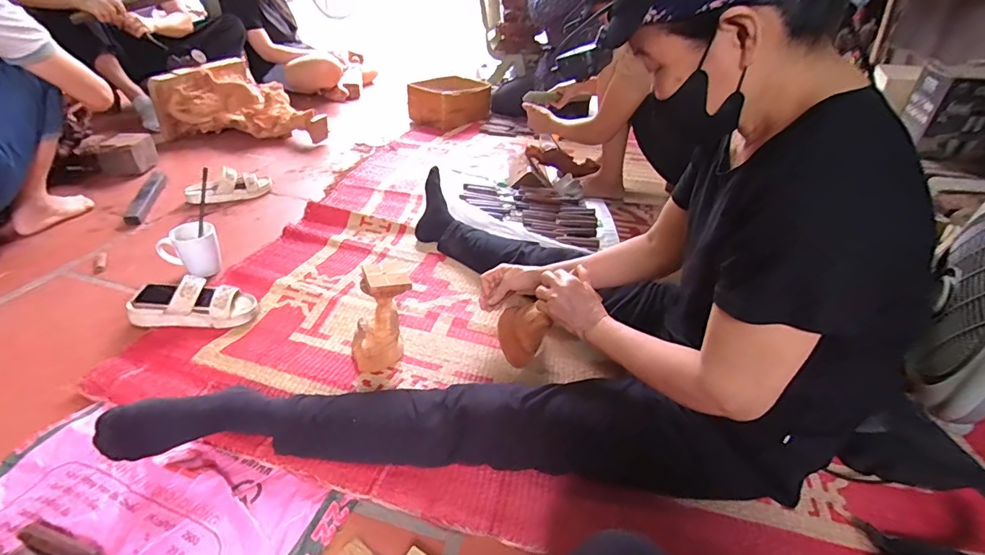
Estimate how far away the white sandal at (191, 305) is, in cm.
90.7
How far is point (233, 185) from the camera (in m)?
1.317
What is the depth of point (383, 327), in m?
0.778
